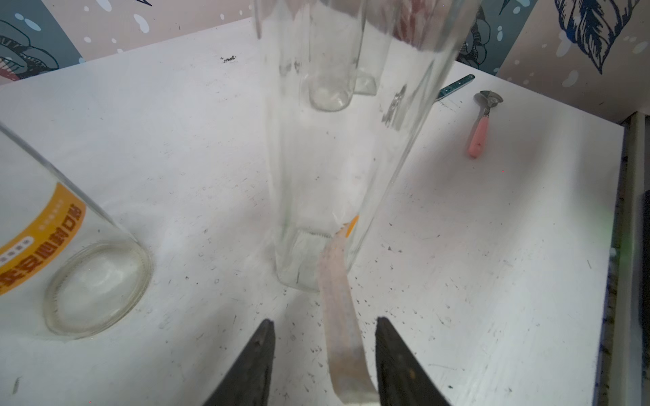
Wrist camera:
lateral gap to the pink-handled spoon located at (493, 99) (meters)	right 0.270
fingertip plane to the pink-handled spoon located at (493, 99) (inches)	12.9
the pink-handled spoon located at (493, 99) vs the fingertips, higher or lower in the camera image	higher
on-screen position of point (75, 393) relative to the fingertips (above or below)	below
